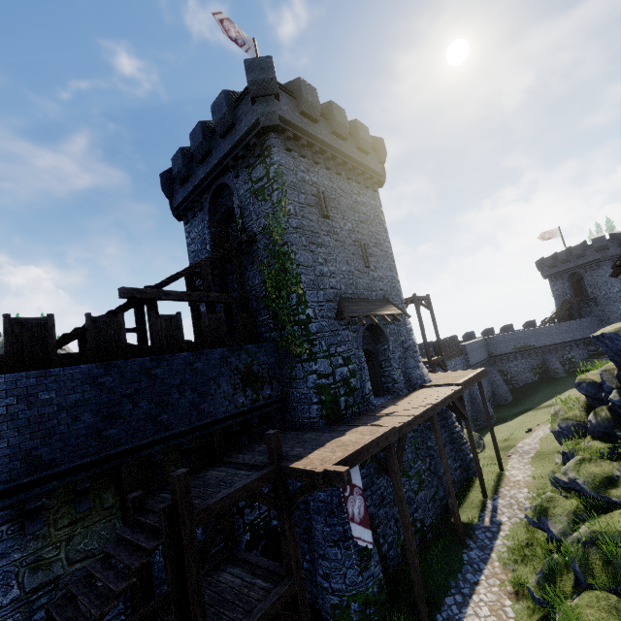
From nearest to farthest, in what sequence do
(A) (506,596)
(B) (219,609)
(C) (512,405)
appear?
(B) (219,609) → (A) (506,596) → (C) (512,405)

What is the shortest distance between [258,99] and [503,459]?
2599 cm

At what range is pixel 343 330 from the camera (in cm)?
1524

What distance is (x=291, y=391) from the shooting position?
14.2 meters

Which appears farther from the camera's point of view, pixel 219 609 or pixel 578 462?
pixel 578 462

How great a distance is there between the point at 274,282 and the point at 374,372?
26.3ft

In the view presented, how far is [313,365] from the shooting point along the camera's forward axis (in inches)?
528

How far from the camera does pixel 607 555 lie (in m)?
8.49

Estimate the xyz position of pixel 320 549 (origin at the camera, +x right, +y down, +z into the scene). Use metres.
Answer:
(0.36, 8.52, 11.06)

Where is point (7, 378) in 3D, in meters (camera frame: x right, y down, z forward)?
(-7.32, 1.65, 7.49)

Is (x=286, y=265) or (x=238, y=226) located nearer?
(x=286, y=265)

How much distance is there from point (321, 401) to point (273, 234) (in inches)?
314

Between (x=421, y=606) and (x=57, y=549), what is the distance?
10932 millimetres

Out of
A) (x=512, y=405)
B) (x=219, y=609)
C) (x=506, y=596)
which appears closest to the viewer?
(x=219, y=609)

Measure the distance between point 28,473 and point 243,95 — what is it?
16784 millimetres

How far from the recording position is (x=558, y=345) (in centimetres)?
4212

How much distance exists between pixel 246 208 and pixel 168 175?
8.94m

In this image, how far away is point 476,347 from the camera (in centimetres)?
3884

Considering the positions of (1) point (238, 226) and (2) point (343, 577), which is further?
(1) point (238, 226)

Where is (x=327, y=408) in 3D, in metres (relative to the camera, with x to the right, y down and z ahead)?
(0.72, 4.20, 13.23)

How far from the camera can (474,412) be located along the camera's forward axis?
34062mm

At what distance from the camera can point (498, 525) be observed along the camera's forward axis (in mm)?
13906

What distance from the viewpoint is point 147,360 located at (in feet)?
33.0
